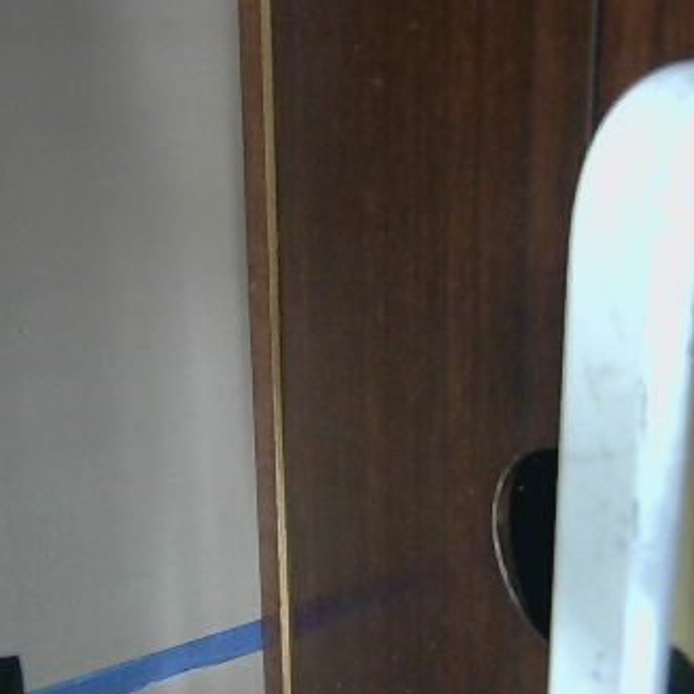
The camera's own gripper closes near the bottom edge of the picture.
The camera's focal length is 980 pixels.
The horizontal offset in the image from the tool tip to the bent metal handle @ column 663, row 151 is thirty-seven millimetres right.
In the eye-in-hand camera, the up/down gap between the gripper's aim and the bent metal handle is eighty-two millimetres up.
